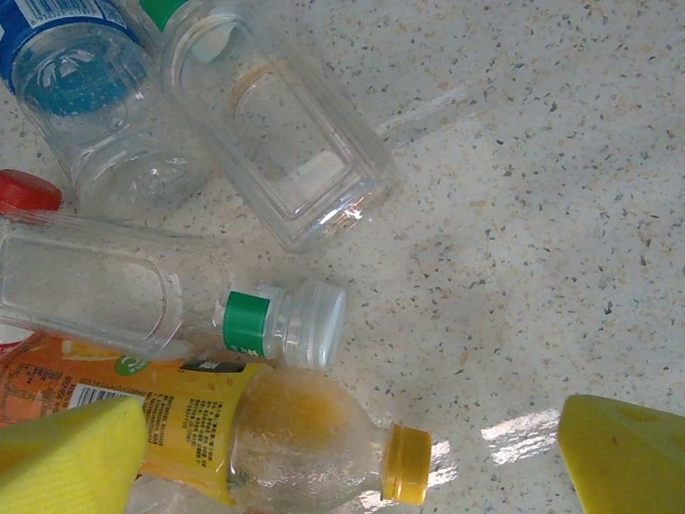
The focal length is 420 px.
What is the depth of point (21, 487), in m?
0.060
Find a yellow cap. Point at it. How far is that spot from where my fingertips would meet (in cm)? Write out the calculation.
Where the fingertips would meet: pixel (350, 417), depth: about 9.3 cm
Yellow cap: pixel (408, 459), depth: about 17.4 cm
Forward = object depth - fingertip depth = 17.4 - 9.3 = 8.1 cm
Right of the fingertips: about 2.5 cm
Down from the fingertips: about 4.8 cm
Distance = sqrt(forward^2 + right^2 + down^2) = sqrt(8.1^2 + 2.5^2 + 4.8^2) = 9.7 cm
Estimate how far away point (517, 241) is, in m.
0.201
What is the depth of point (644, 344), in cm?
19.2
